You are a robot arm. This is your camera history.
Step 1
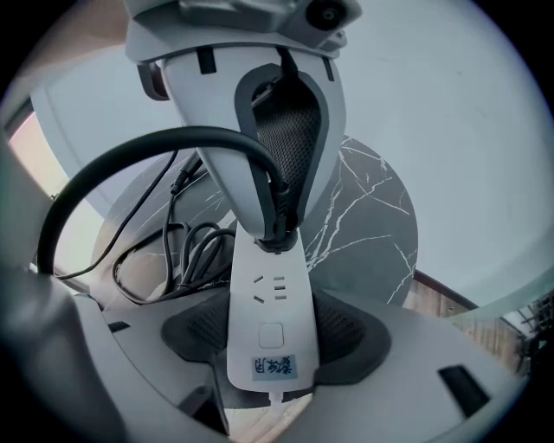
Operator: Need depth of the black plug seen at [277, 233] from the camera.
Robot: 8.2 centimetres
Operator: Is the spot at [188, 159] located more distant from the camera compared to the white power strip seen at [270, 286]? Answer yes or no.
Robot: yes
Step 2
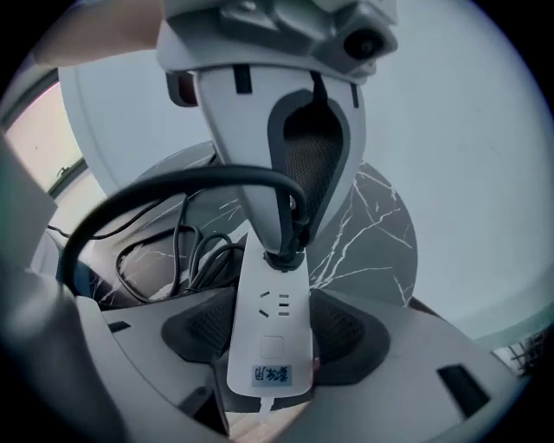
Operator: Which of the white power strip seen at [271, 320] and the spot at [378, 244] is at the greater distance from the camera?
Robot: the spot at [378, 244]
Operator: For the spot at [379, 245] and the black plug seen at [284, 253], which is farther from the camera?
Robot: the spot at [379, 245]
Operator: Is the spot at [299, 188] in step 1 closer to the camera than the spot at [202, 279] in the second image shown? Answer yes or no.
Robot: yes
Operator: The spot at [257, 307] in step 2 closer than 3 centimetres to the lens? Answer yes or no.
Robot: no
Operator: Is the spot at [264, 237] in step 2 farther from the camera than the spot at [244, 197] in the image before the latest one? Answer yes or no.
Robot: yes
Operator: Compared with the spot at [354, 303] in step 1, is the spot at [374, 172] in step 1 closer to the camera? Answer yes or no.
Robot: no
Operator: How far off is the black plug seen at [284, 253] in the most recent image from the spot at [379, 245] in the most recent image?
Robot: 14.1 centimetres
